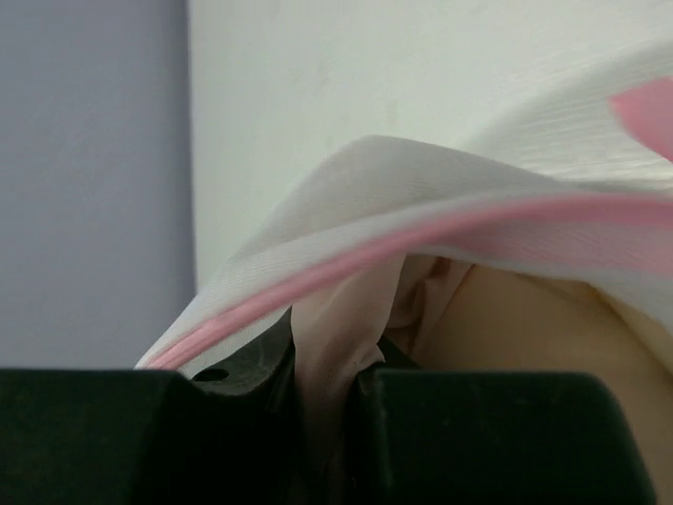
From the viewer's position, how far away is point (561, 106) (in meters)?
0.168

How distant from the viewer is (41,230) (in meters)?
0.474

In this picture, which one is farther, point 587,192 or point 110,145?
point 110,145

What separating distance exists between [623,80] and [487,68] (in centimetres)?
6.1

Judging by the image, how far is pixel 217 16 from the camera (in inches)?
18.45

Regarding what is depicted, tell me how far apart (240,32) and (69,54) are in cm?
24.3

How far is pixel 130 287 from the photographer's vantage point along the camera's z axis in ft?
1.733

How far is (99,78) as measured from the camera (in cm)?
51.6

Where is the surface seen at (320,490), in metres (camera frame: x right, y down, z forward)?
(-0.005, 0.050, 0.085)

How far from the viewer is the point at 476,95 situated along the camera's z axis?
200mm

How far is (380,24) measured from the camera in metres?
0.253

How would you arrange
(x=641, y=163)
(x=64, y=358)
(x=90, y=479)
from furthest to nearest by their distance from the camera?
(x=64, y=358), (x=641, y=163), (x=90, y=479)

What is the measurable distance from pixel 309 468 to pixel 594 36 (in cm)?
18.0

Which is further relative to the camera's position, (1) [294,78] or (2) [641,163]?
(1) [294,78]

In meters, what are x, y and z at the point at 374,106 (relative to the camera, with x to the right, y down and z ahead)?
(0.019, -0.090, 0.258)

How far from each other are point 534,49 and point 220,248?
37.8 centimetres

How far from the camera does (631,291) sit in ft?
0.459

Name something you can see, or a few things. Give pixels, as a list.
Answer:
- bra [363,195]
